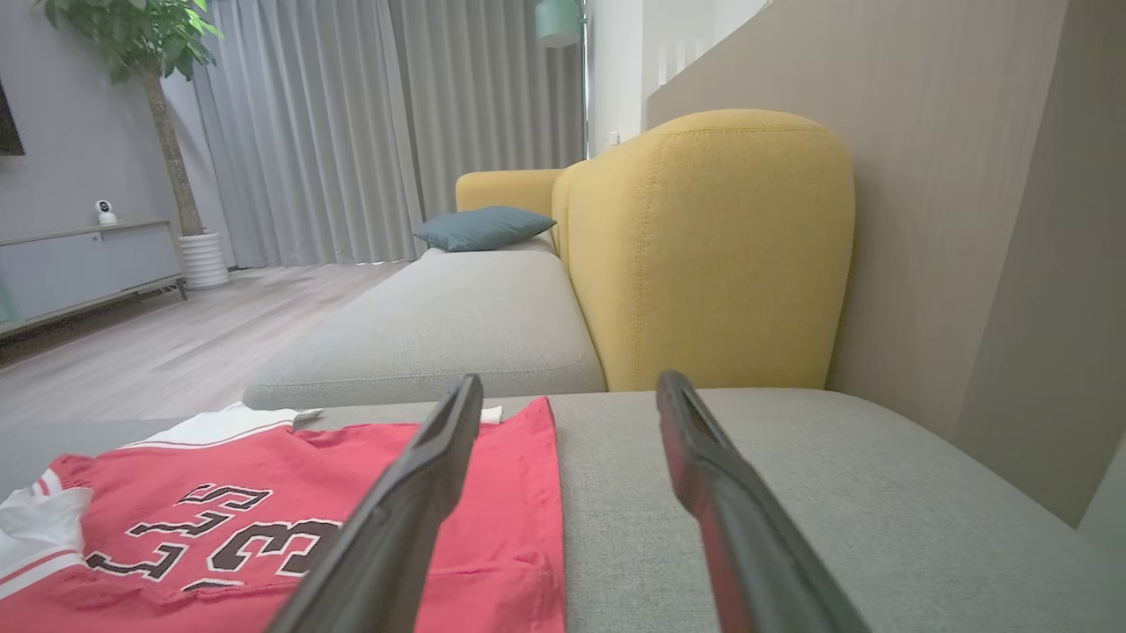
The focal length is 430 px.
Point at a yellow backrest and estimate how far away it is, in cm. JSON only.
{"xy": [705, 212], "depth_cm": 51.8}
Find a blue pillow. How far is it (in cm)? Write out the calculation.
Location: (482, 229)
Edges: (422, 240), (549, 217)
Size in the image = √((549 - 422)² + (240 - 217)²) = 129 px
Actual size ≈ 53.7 cm
Depth = focal length · actual size / size in the image = 430 · 53.7 / 129 = 179.0 cm
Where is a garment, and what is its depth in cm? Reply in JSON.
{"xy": [165, 534], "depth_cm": 27.0}
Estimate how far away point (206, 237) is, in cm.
282.1
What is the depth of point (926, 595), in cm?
23.1
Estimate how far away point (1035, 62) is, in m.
0.340
